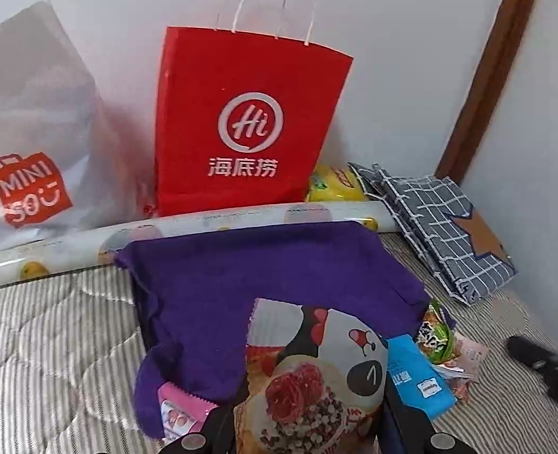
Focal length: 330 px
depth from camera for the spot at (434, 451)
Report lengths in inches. Approximately 2 in.
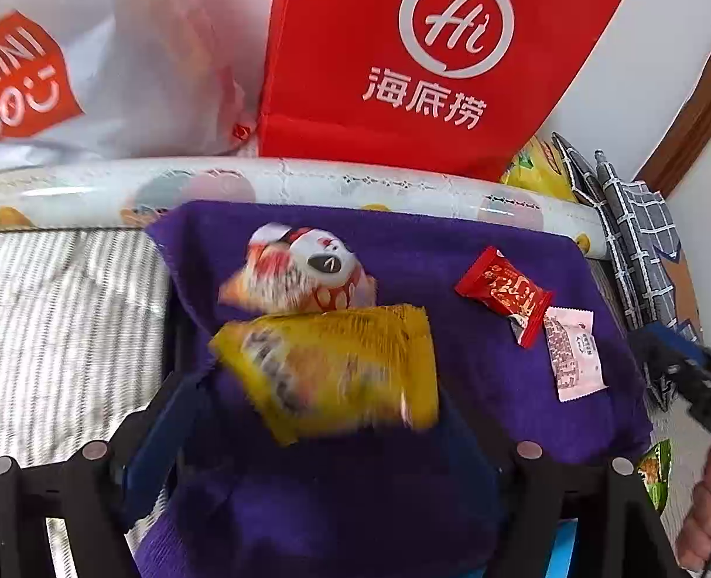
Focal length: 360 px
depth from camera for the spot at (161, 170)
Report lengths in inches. Approximately 7 in.
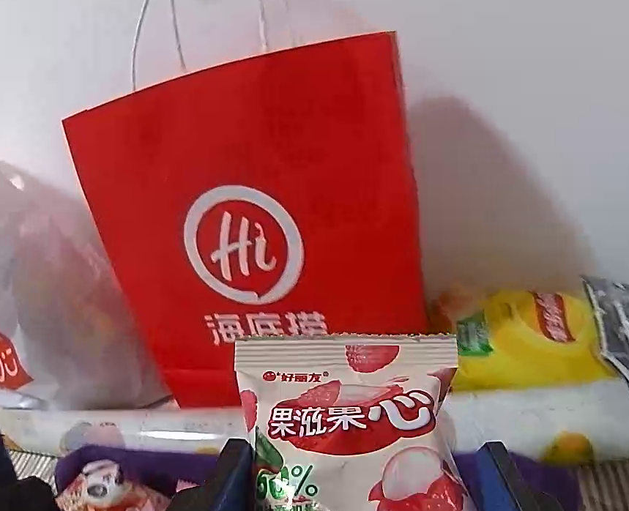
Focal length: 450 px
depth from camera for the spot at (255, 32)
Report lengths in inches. Approximately 14 in.
